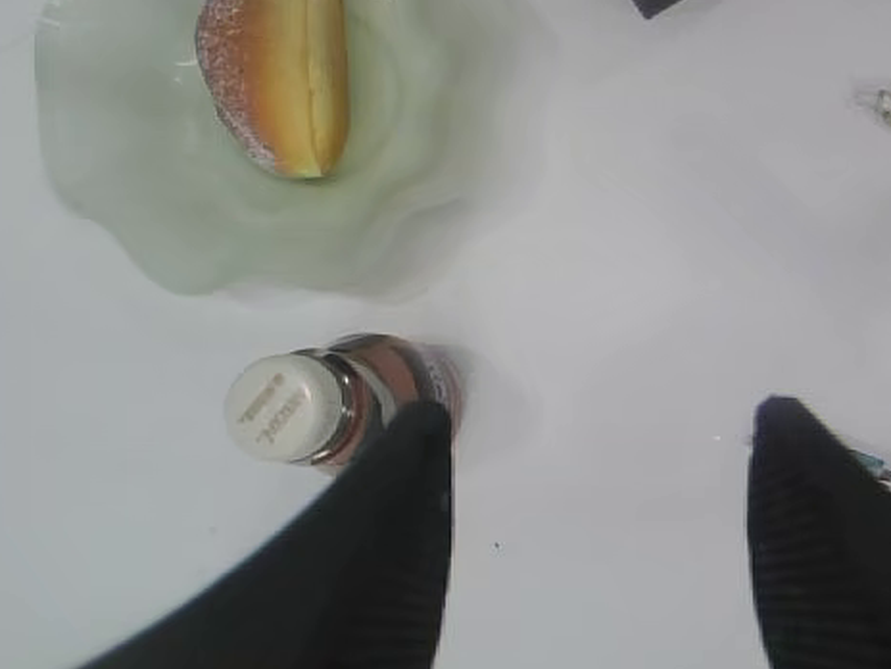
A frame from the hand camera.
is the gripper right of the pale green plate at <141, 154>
Yes.

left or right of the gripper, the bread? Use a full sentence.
Horizontally, the bread is offset from the gripper to the left.

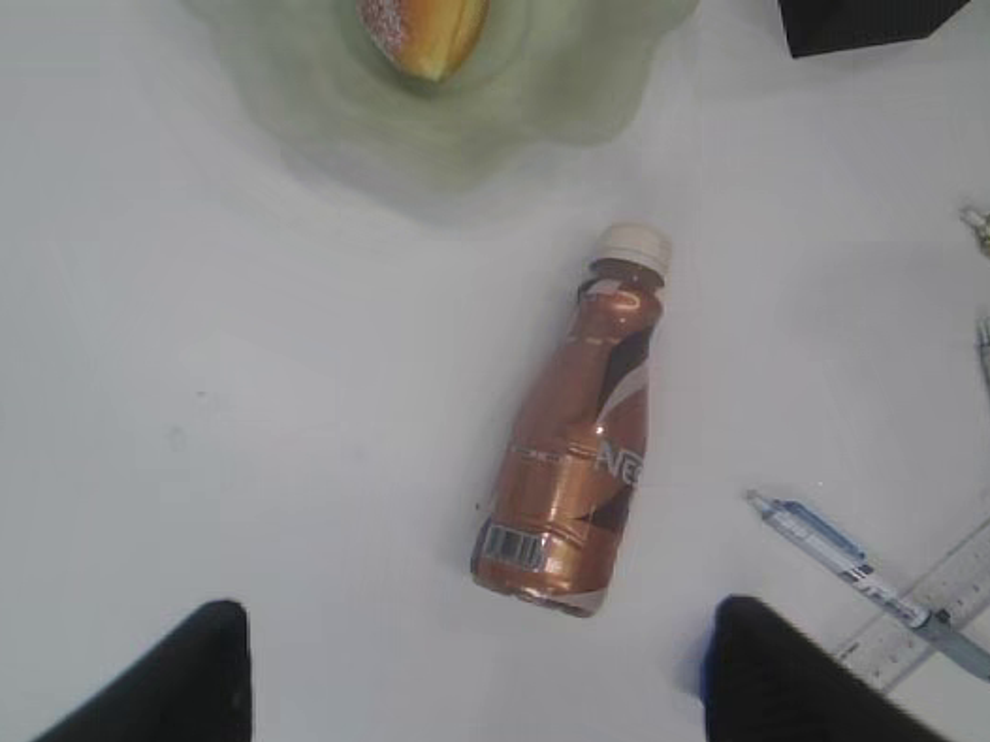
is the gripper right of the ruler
No.

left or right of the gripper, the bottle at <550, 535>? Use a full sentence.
Horizontally, the bottle at <550, 535> is offset from the gripper to the right.

